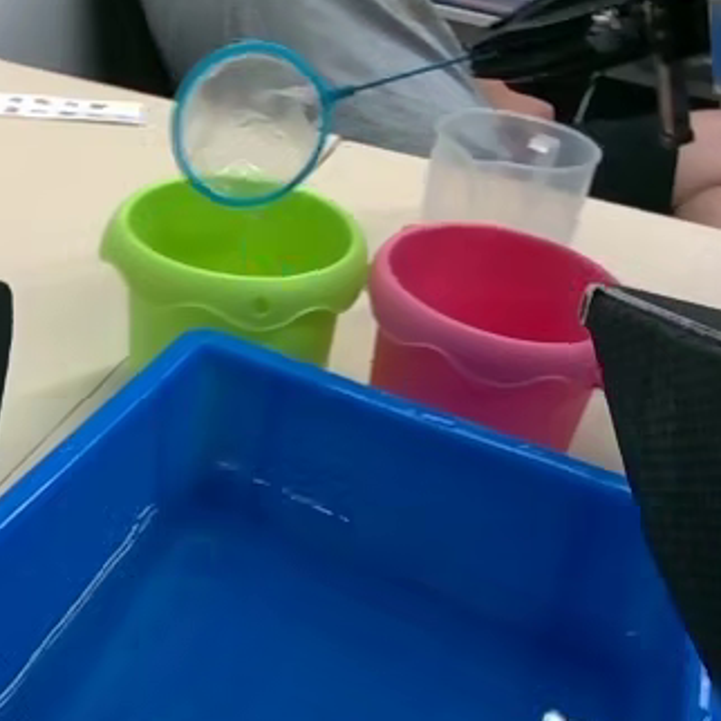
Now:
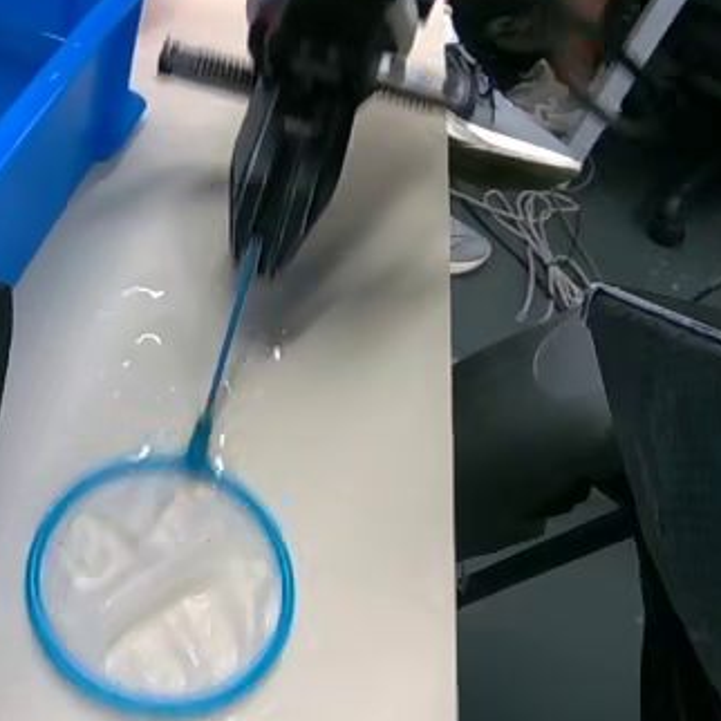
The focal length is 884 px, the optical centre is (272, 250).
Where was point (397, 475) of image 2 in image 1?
out of view
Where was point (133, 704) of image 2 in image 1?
out of view
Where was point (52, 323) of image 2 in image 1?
out of view
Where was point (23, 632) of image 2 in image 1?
out of view
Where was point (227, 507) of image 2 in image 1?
out of view
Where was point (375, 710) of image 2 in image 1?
out of view
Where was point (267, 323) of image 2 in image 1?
out of view
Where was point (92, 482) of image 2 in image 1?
out of view
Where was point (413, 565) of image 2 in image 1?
out of view
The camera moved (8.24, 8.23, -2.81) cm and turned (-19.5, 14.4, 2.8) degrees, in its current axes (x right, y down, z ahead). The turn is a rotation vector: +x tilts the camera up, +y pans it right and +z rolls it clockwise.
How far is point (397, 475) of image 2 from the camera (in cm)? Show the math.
In image 1: out of view, so can't triangulate
Estimated depth ≈ 28.6 cm
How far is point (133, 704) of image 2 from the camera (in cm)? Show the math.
In image 1: out of view, so can't triangulate
Estimated depth ≈ 22.1 cm
